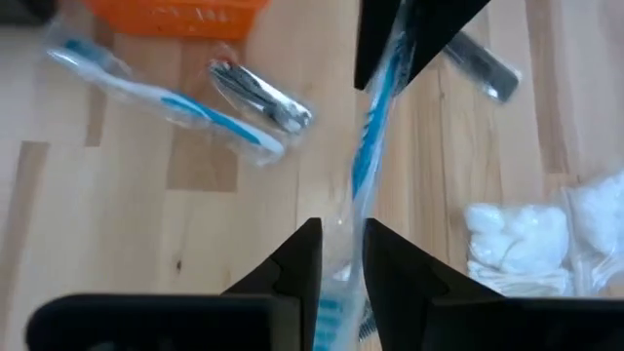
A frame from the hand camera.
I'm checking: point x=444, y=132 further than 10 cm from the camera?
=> yes
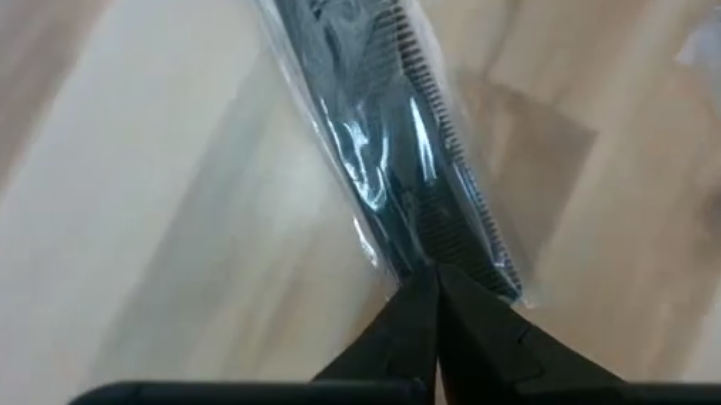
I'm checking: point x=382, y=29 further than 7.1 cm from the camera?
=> yes
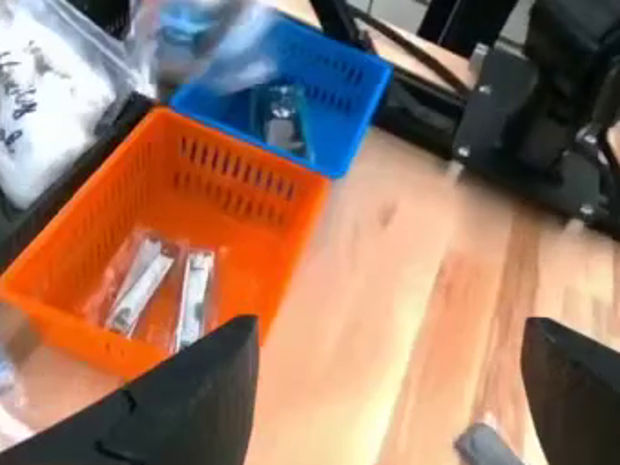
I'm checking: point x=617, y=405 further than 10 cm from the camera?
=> no
